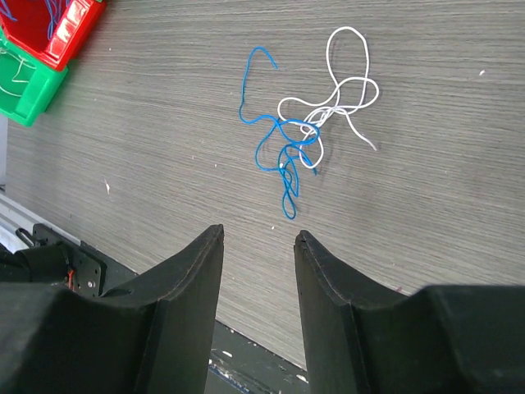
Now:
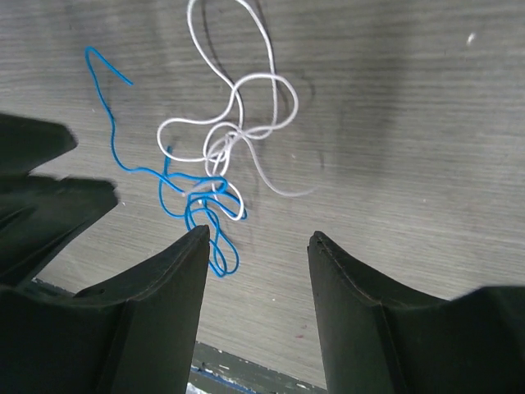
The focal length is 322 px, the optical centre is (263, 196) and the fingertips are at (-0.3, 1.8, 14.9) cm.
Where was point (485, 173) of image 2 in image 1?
[486, 153]
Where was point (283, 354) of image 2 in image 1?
[296, 331]
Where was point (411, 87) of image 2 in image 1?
[446, 95]
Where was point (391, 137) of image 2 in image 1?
[430, 125]
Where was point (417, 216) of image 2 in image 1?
[440, 184]
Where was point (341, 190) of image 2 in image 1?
[390, 161]
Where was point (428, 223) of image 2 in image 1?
[446, 190]
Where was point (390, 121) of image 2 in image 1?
[431, 115]
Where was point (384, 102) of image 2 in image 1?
[428, 103]
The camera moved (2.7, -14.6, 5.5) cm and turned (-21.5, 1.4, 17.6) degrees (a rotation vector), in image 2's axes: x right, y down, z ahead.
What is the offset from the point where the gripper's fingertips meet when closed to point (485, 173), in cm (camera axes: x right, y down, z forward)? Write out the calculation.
Same point in image 1: (486, 153)
Lens distortion: small
Without the rotation = (486, 153) rotated by (21.5, -1.4, -17.6) degrees = (466, -60)
Parallax in y = -60 − 173 = -233 px
Pixels from centre = -60 − 196 = -256 px
Depth = (focal length × move down − pixels from centre × move ahead) / parallax = (322 × (-14.6) − (-256) × 5.5) / (-233) = (-4701.2 − (-1408)) / (-233) = -3293.2 / (-233) = 14.1 cm
Right of the camera = (x − centre x) × depth / focal length = (485 − 263) × 14.1 / 322 = 9.7 cm
Down from the camera = (y − centre y) × depth / focal length = (173 − 196) × 14.1 / 322 = -1.0 cm
Offset = (right, down, depth) − fingertips = (9.7, -1.0, 14.1) − (-0.3, 1.8, 14.9) = (10.0, -2.8, -0.8) cm
Between the fingers? no
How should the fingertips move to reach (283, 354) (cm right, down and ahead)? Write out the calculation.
Same point in image 1: (296, 331)
Lens distortion: small
Without the rotation = (296, 331) rotated by (21.5, -1.4, -17.6) degrees = (305, 191)
Parallax in y = 191 − 354 = -163 px
Pixels from centre = 191 − 196 = -5 px
Depth = (focal length × move down − pixels from centre × move ahead) / parallax = (322 × (-14.6) − (-5) × 5.5) / (-163) = (-4701.2 − (-27.5)) / (-163) = -4673.7 / (-163) = 28.7 cm
Right of the camera = (x − centre x) × depth / focal length = (283 − 263) × 28.7 / 322 = 1.8 cm
Down from the camera = (y − centre y) × depth / focal length = (354 − 196) × 28.7 / 322 = 14.1 cm
Offset = (right, down, depth) − fingertips = (1.8, 14.1, 28.7) − (-0.3, 1.8, 14.9) = (2.1, 12.3, 13.8) cm
Between the fingers? no
